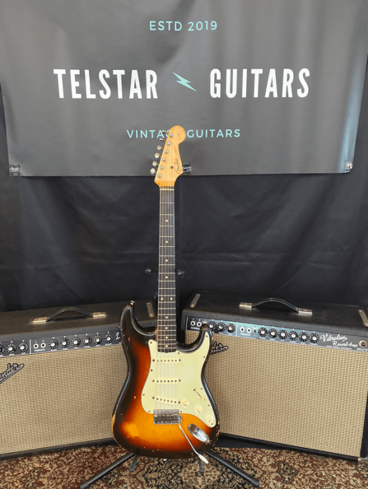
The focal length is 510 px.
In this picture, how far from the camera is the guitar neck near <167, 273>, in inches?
56.4 inches
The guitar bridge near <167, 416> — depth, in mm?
1407 millimeters
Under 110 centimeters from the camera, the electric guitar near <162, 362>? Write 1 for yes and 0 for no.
0
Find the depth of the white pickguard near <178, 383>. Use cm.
141.6 centimeters
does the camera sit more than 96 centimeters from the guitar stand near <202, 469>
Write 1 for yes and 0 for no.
1
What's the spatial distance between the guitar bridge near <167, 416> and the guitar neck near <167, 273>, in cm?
39.7 centimeters
